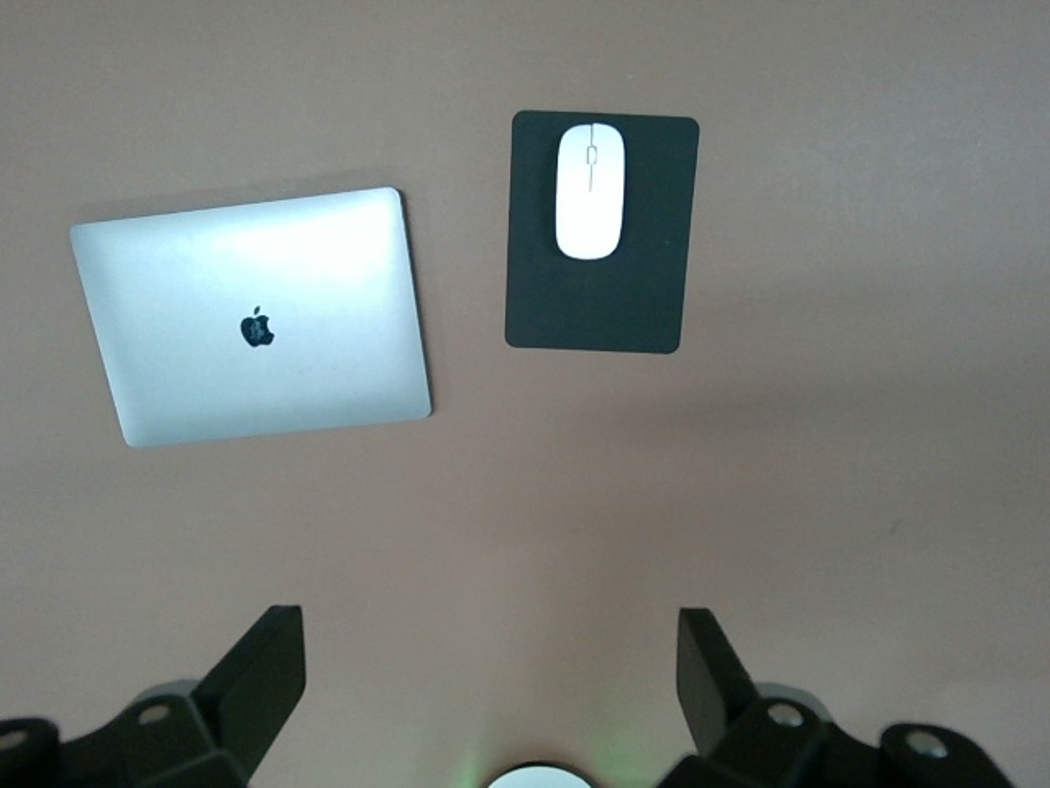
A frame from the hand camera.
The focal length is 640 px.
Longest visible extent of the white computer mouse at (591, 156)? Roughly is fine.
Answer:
11 cm
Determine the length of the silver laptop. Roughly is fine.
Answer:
31 cm
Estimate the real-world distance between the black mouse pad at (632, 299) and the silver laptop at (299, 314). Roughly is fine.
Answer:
31 cm
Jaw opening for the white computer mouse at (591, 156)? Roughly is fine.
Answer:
6 cm
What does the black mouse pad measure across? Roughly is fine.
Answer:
16 cm
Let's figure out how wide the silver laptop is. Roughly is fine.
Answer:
21 cm
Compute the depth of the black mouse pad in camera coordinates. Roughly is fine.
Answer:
59 cm
